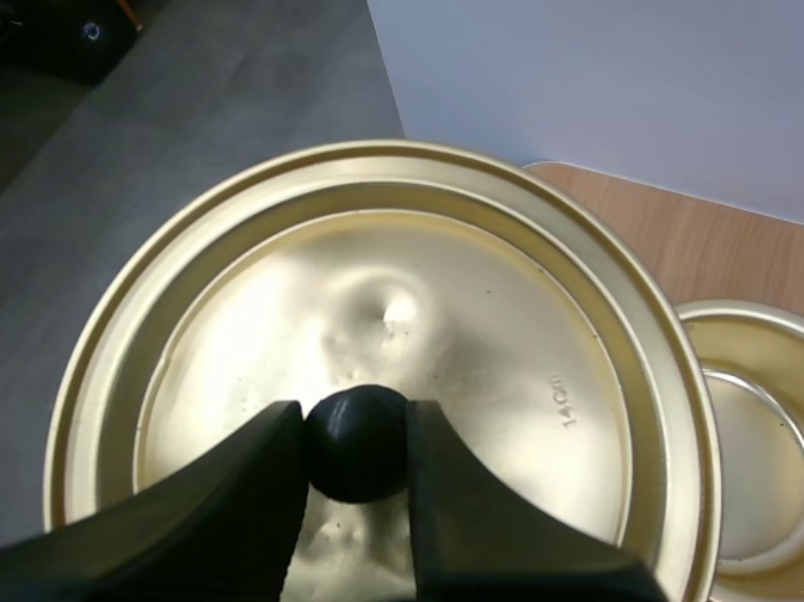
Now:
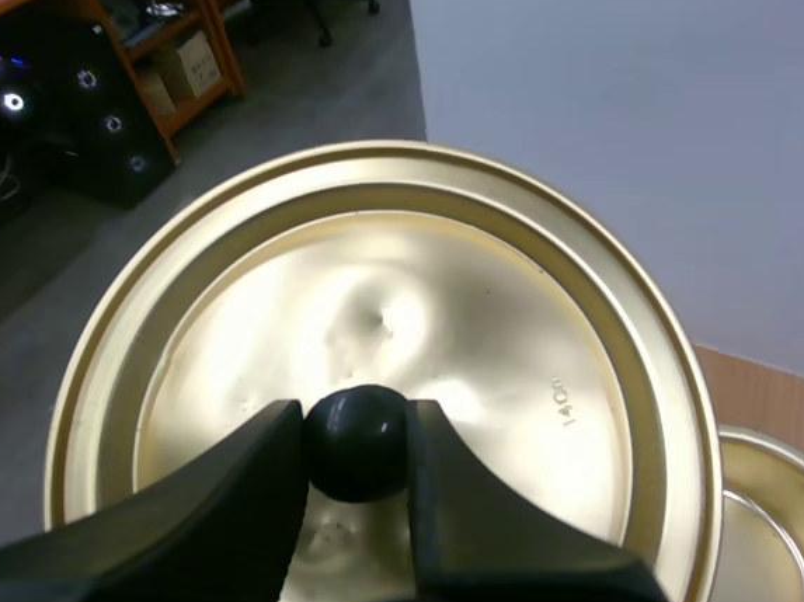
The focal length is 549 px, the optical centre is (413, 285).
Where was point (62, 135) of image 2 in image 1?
[2, 2]
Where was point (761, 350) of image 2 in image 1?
[787, 203]
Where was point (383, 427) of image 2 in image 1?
moved
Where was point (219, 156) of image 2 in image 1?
[185, 18]
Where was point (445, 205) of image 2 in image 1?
moved
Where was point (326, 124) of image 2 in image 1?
out of view
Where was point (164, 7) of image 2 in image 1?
out of view
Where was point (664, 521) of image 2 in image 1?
moved
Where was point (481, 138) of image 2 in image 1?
out of view
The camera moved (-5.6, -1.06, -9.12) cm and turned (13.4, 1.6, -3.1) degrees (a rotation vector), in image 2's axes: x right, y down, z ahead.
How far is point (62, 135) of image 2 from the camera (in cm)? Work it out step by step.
Match in image 1: (2, 2)
Lens distortion: small
With the camera's turn undone = (2, 2) rotated by (-13.4, -1.6, 3.1) degrees = (28, 126)
Shift in x = 28 - 62 = -34 px
Pixels from centre = 28 - 413 = -385 px
Depth = (focal length * move right - pixels from centre * move ahead) / shift = (549 * (-5.6) - (-385) * (-9.12)) / (-34) = (-3074.4 - 3511.2) / (-34) = -6585.6 / (-34) = 193.7 cm
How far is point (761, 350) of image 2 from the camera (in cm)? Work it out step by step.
Match in image 1: (787, 203)
Lens distortion: small
With the camera's turn undone = (787, 203) rotated by (-13.4, -1.6, 3.1) degrees = (764, 352)
Shift in x = 764 - 761 = 3 px, too small to triangulate
Estimated depth: about 50.0 cm
